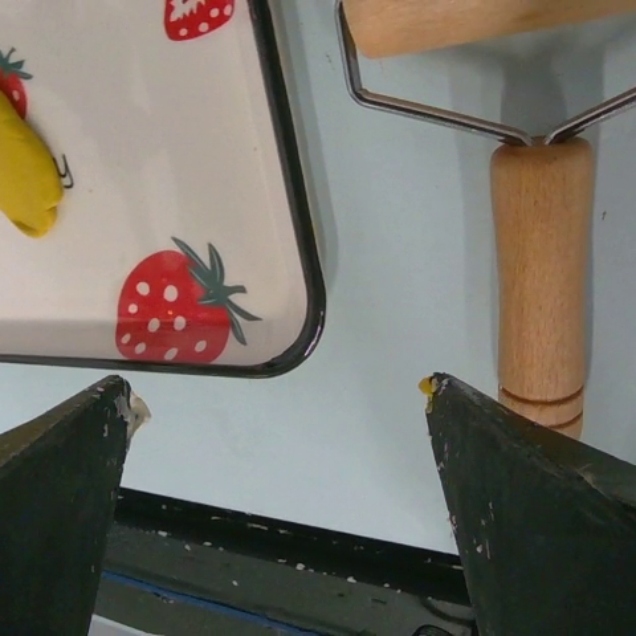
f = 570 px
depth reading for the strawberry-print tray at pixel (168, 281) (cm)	27.7
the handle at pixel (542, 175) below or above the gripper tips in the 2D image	above
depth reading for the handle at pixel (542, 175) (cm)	16.5
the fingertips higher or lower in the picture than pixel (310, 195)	lower
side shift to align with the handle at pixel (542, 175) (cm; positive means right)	+7.7
